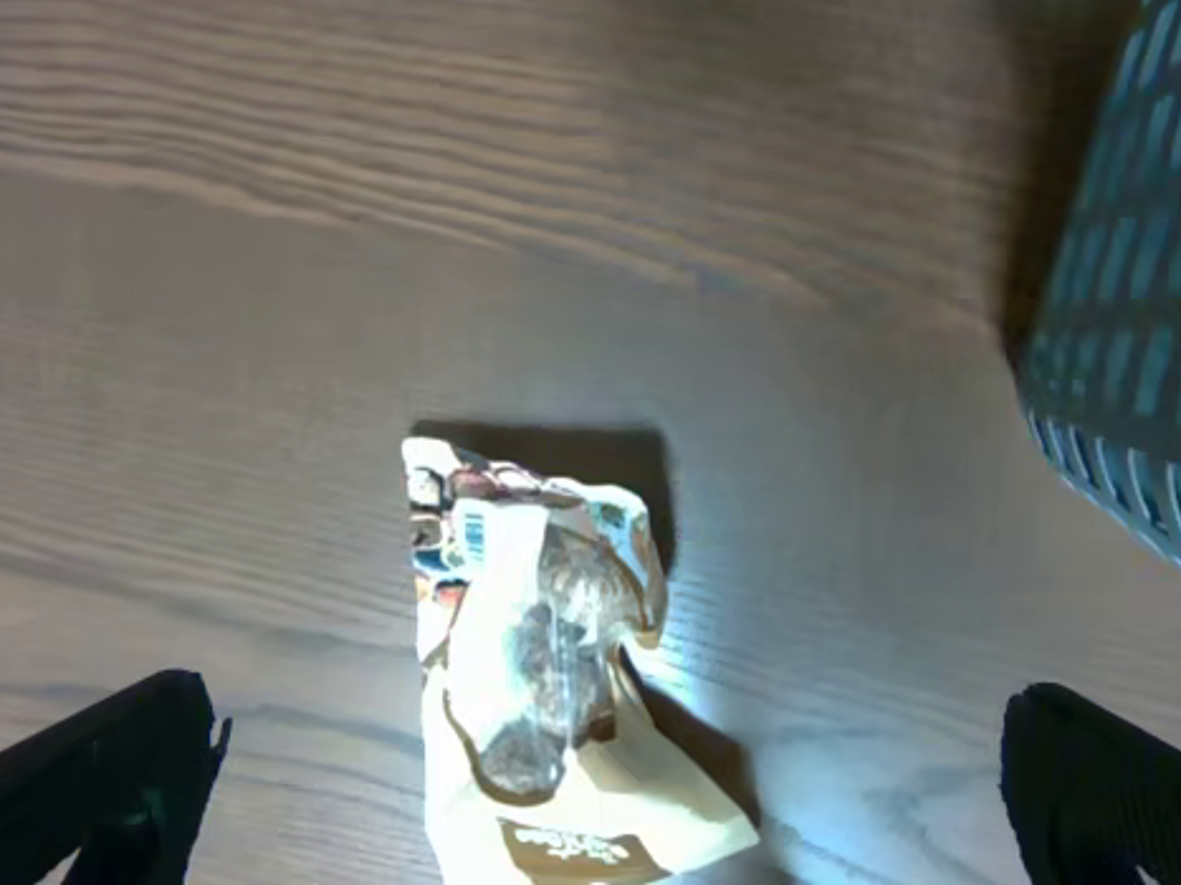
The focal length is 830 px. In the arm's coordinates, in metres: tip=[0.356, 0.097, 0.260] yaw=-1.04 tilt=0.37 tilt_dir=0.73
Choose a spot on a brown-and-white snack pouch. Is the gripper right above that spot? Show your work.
Brown-and-white snack pouch: pixel (570, 800)
Going straight down, the gripper lands at: (653, 448)
Gap right in the image: about -0.032 m
Gap up in the image: about -0.143 m
Image right, in the arm's axes = (cos(yaw), sin(yaw)) = (cos(-1.04), sin(-1.04)) = (0.506, -0.862)
Image up, in the arm's axes = (-sin(yaw), cos(yaw)) = (0.862, 0.506)
Move = gap right * image right + gap up * image up = -0.032 * (0.506, -0.862) + (-0.143) * (0.862, 0.506) = (-0.139, -0.045) m
Target = tip + move = (0.356, 0.097) + (-0.139, -0.045) = (0.217, 0.052) m
Distance to move = sqrt((-0.139)^2 + (-0.045)^2) = 0.146 m
Lined up (within 0.02 m)? 0.146 >= 0.02, so no
